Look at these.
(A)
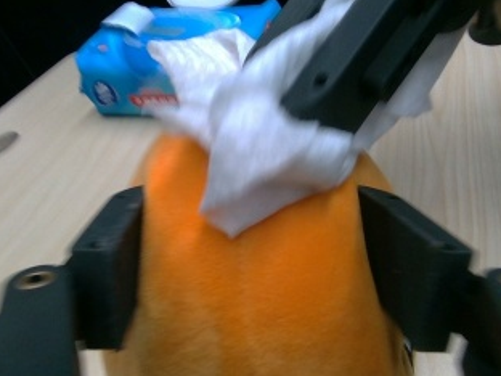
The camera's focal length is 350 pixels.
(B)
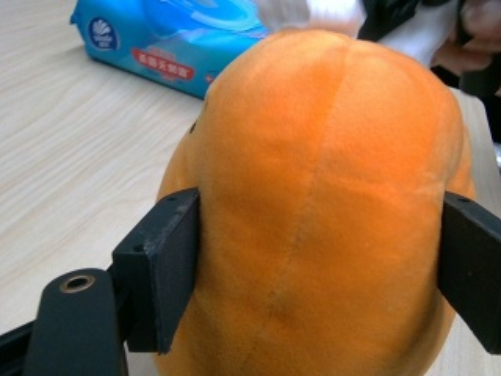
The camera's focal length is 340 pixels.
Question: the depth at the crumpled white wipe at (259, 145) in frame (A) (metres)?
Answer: 0.080 m

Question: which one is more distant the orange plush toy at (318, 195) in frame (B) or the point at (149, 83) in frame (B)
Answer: the point at (149, 83) in frame (B)

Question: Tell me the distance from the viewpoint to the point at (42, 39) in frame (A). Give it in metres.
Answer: 1.177 m

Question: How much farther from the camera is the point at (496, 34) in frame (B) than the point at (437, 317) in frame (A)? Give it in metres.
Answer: 0.076 m

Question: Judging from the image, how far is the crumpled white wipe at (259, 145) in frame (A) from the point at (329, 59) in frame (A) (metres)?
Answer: 0.026 m

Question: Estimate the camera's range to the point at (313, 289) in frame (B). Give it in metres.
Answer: 0.070 m

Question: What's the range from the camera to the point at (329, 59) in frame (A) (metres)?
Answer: 0.082 m

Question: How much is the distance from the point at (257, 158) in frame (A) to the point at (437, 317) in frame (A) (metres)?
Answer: 0.048 m

